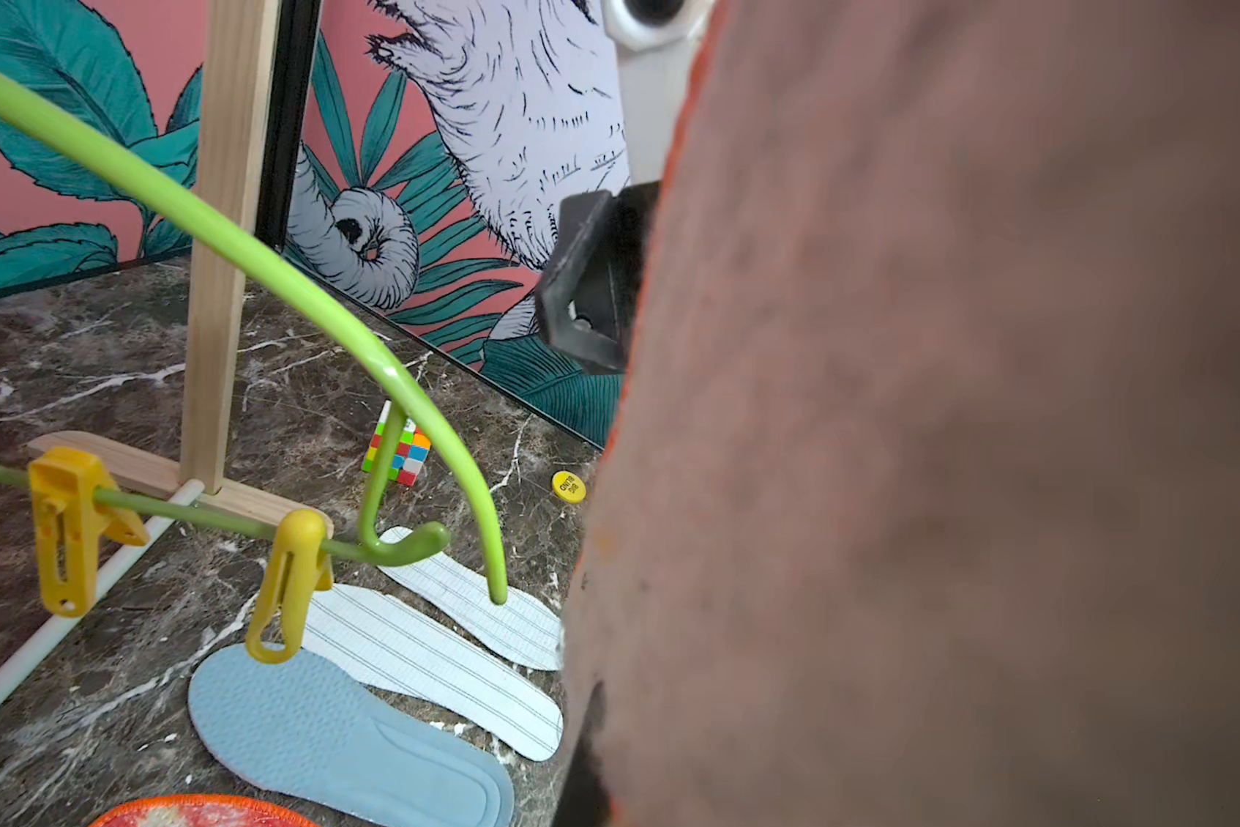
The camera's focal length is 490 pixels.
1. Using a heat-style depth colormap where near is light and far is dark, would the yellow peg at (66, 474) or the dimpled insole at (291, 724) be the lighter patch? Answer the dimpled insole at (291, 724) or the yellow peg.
The yellow peg
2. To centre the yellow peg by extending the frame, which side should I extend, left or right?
Left
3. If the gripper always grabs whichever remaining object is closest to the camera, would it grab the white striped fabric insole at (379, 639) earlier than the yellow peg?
No
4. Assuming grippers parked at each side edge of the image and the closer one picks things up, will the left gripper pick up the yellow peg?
Yes
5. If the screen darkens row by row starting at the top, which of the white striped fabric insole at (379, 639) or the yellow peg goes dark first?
The yellow peg
